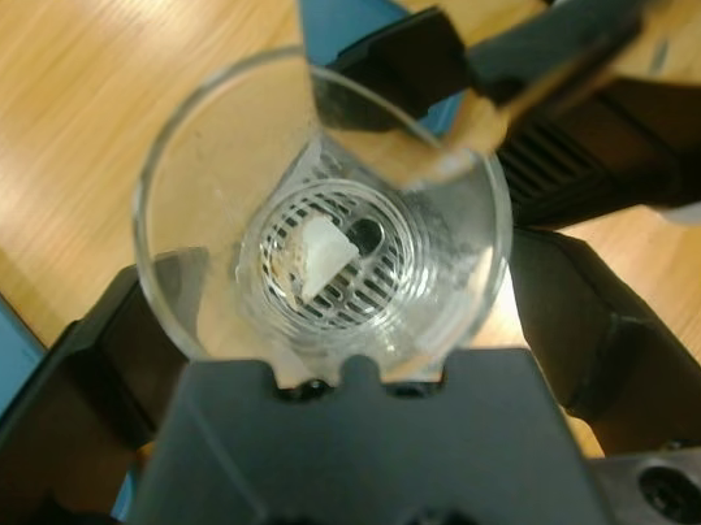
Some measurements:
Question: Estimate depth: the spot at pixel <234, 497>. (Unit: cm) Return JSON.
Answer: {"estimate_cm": 4.2}

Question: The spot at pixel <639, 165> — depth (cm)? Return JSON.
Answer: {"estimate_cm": 6.8}

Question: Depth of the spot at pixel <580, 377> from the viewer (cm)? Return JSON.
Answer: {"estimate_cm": 8.1}

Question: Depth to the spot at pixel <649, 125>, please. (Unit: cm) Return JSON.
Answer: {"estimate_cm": 6.2}

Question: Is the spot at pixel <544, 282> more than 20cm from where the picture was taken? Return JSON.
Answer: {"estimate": false}

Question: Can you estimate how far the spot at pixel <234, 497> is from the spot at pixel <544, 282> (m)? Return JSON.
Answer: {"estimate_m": 0.085}

